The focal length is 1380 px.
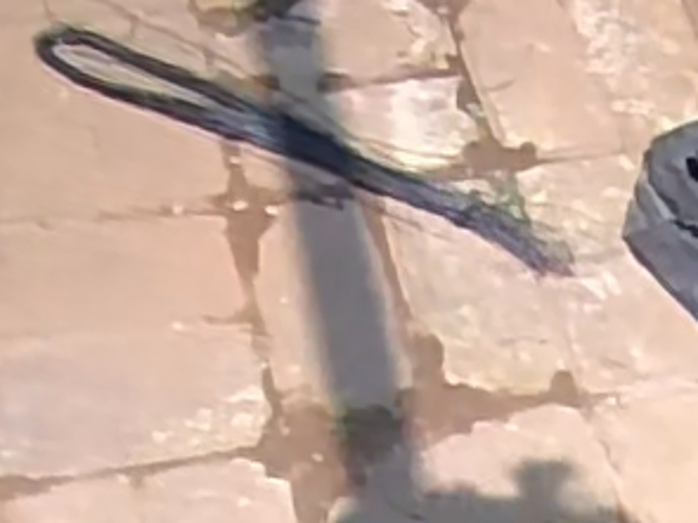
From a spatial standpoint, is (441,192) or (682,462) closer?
(682,462)

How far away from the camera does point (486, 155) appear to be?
3.792 ft

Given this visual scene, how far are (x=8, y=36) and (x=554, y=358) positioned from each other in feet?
1.782

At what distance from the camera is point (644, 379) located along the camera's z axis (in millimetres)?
1034

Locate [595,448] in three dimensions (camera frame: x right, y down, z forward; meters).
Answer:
(0.179, 0.136, 0.999)

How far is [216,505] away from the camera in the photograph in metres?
0.943

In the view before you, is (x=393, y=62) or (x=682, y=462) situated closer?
(x=682, y=462)

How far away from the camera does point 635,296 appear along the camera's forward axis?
1068 mm

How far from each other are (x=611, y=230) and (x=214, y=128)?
1.104 ft

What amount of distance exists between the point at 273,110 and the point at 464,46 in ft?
0.638

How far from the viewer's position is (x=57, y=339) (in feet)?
3.346

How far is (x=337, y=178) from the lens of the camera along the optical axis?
1.122 meters

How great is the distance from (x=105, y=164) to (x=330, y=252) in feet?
0.656

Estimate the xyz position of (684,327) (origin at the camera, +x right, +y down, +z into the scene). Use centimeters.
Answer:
(25.9, 5.1, 105.8)

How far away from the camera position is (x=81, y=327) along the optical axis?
1.030 m

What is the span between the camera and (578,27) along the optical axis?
4.140 feet

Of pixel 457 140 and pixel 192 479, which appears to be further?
pixel 457 140

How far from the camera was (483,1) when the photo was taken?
1.277 meters

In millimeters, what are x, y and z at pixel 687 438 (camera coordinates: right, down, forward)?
(250, 131, 1011)

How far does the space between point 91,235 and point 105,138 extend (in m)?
0.100

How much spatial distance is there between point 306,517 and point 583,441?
0.213 metres
